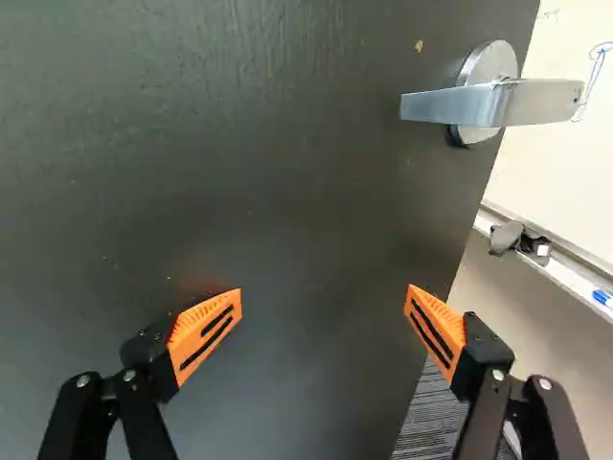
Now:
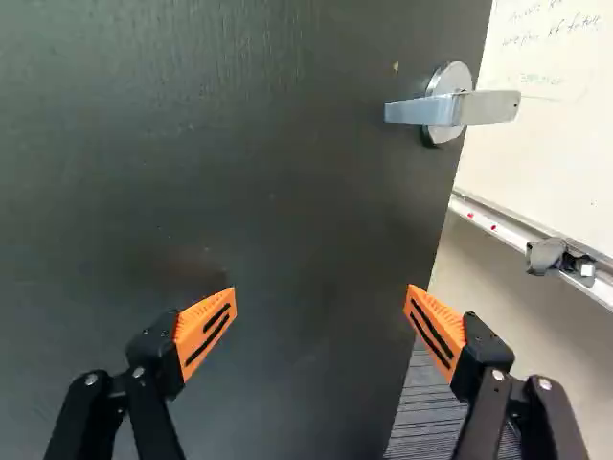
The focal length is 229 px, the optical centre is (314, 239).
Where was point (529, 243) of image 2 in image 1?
[492, 227]
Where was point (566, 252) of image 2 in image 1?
[524, 234]
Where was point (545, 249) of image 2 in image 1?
[505, 232]
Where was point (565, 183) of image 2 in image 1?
[526, 170]
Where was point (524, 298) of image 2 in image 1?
[492, 279]
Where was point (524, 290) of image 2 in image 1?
[492, 271]
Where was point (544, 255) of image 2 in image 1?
[504, 237]
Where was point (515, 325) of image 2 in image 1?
[485, 304]
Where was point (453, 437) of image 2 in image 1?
[427, 407]
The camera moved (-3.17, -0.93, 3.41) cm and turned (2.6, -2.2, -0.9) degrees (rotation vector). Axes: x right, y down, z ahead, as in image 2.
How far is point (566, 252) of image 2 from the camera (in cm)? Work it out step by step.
Same point in image 1: (524, 234)
Lens distortion: too large to triangulate
Estimated depth ≈ 52.9 cm
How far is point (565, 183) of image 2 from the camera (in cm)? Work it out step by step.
Same point in image 1: (526, 170)
Lens distortion: too large to triangulate
Estimated depth ≈ 55.3 cm
